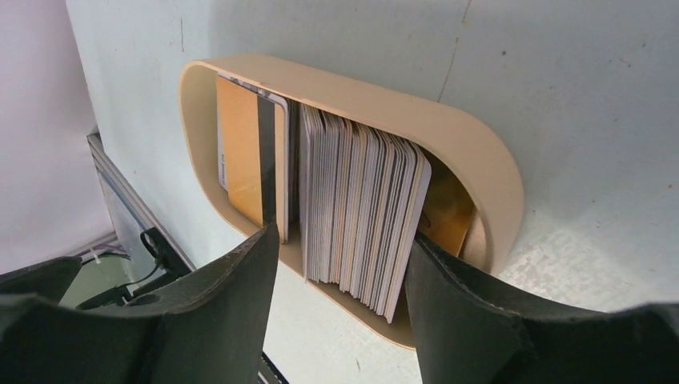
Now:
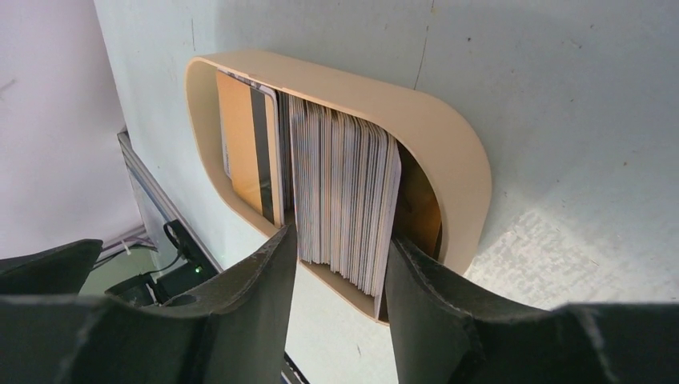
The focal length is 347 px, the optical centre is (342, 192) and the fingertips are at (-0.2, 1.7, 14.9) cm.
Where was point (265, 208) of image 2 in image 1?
[266, 221]
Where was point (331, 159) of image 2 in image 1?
[349, 174]
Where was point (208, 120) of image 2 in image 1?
[203, 127]
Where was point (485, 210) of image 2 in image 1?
[517, 225]
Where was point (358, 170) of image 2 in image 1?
[380, 187]
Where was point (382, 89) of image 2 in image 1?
[409, 102]
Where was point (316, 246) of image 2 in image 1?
[325, 265]
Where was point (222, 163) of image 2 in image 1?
[217, 173]
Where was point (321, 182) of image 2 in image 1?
[336, 198]
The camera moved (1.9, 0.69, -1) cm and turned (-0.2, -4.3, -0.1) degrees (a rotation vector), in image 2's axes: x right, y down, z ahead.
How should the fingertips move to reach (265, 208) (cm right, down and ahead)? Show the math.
In image 1: (266, 221)
Lens distortion: small
Corrected for the turn = (266, 221) rotated by (0.2, 4.3, 0.1) degrees = (293, 219)
Shift in x = 293 - 265 = 28 px
Pixels from centre = 293 - 342 = -49 px
Depth = (focal length · move right - pixels from centre · move ahead) / shift = (347 · 1.9 - (-49) · (-1)) / 28 = (659.3 - 49) / 28 = 610.3 / 28 = 21.8 cm
Right of the camera = (x - centre x) · depth / focal length = (265 - 342) · 21.8 / 347 = -4.8 cm
Down from the camera = (y - centre y) · depth / focal length = (208 - 192) · 21.8 / 347 = 1.0 cm
Offset = (right, down, depth) - fingertips = (-4.8, 1.0, 21.8) - (-0.2, 1.7, 14.9) = (-4.6, -0.7, 6.9) cm
Between the fingers? no
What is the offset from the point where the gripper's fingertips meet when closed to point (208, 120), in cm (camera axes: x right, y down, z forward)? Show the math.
In image 1: (203, 127)
Lens distortion: small
Corrected for the turn = (203, 127) rotated by (0.2, 4.3, 0.1) degrees = (232, 127)
Shift in x = 232 - 208 = 24 px
Pixels from centre = 232 - 342 = -110 px
Depth = (focal length · move right - pixels from centre · move ahead) / shift = (347 · 1.9 - (-110) · (-1)) / 24 = (659.3 - 110) / 24 = 549.3 / 24 = 22.9 cm
Right of the camera = (x - centre x) · depth / focal length = (208 - 342) · 22.9 / 347 = -8.8 cm
Down from the camera = (y - centre y) · depth / focal length = (120 - 192) · 22.9 / 347 = -4.8 cm
Offset = (right, down, depth) - fingertips = (-8.8, -4.8, 22.9) - (-0.2, 1.7, 14.9) = (-8.6, -6.5, 8.0) cm
Between the fingers? no
